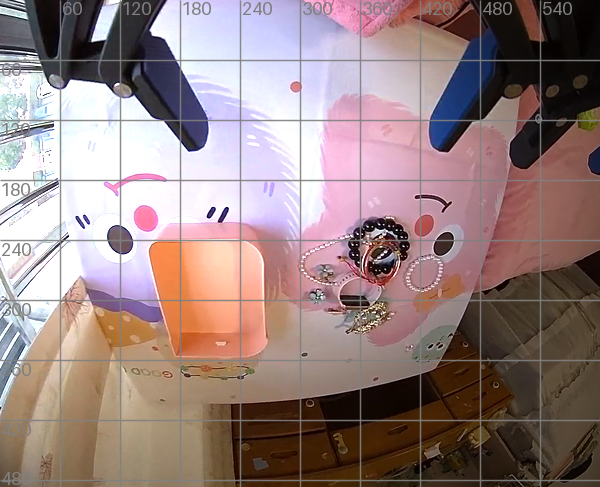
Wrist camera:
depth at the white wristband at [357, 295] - 39.7 cm
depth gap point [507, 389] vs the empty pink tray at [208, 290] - 50.5 cm
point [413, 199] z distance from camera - 34.2 cm
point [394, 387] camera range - 98.9 cm
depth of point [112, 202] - 27.3 cm
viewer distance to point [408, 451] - 71.6 cm
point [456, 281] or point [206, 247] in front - point [206, 247]
